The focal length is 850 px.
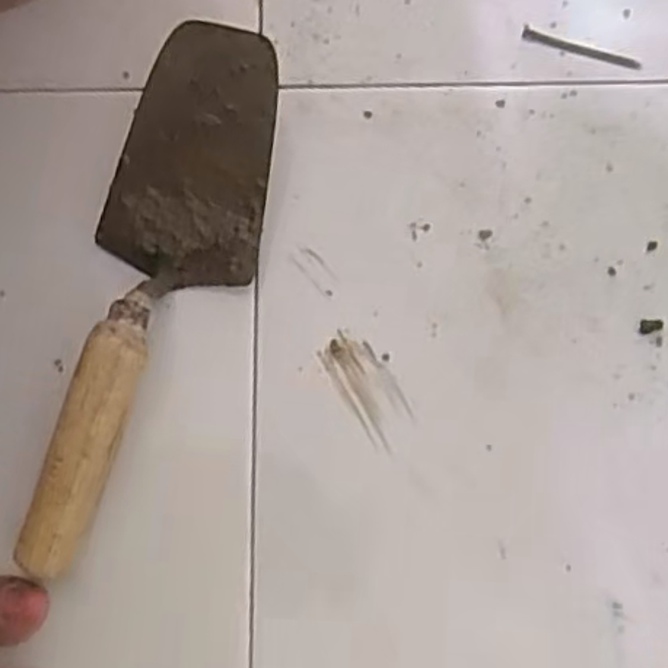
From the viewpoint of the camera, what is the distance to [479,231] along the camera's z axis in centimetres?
47.6

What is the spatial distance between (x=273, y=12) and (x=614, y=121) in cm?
21.2

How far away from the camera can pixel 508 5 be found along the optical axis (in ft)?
1.66

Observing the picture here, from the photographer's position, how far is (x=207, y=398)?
462 mm

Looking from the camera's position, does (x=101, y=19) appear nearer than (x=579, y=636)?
No

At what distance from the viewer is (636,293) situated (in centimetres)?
46.7

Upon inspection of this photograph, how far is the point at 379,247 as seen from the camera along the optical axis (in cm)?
47.4

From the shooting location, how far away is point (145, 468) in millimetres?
456

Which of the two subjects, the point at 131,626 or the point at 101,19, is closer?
the point at 131,626

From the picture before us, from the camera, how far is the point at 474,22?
0.50 metres

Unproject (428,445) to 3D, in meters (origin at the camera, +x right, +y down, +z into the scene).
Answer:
(0.050, 0.059, 0.453)

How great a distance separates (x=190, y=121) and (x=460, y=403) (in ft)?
0.68

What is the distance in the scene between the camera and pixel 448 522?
44.6 cm

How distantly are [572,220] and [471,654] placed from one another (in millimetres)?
239

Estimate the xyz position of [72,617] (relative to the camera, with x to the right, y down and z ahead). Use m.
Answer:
(-0.135, 0.146, 0.441)

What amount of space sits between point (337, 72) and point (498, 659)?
33.4 cm

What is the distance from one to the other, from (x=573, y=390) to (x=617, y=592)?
10.5 centimetres

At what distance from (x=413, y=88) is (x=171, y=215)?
0.16 meters

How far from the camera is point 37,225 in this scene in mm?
481

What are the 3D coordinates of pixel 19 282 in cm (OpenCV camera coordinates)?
(-17.5, -2.9, 47.5)
